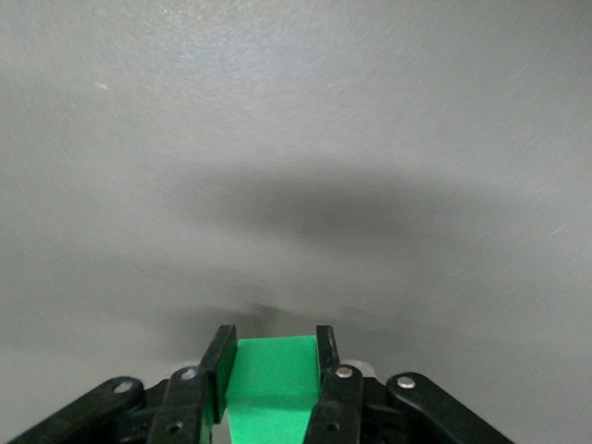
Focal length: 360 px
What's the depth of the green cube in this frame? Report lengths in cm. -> Approx. 13.4cm.
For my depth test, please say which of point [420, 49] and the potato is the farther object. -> Not visible.
